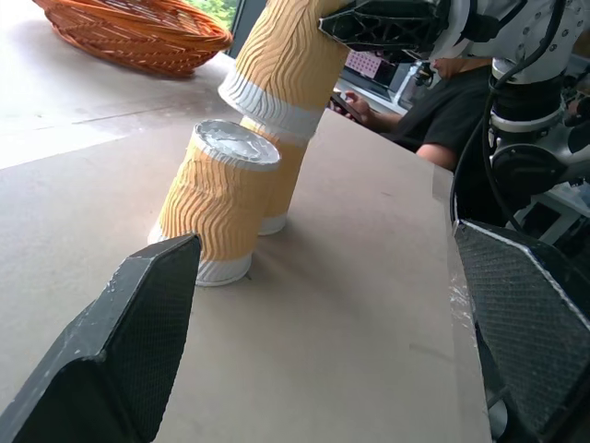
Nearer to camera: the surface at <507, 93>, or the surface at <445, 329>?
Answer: The surface at <445, 329>.
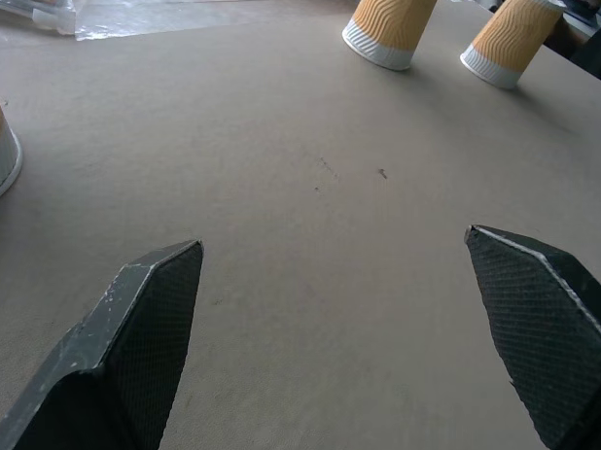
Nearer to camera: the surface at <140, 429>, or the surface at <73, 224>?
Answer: The surface at <140, 429>.
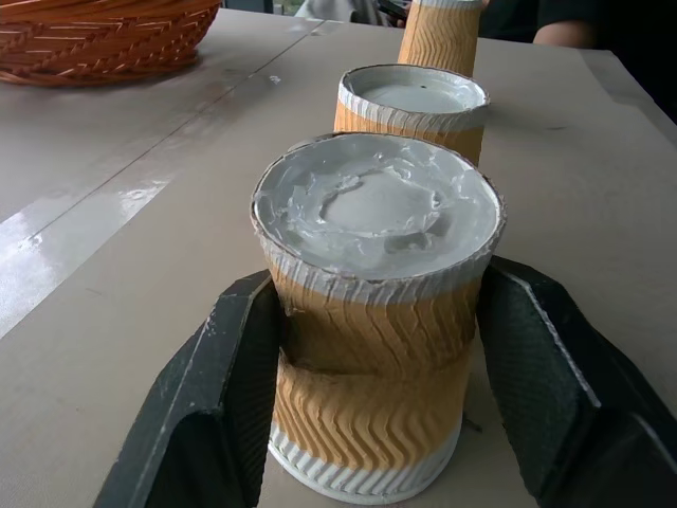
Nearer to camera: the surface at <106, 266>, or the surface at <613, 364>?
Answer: The surface at <613, 364>.
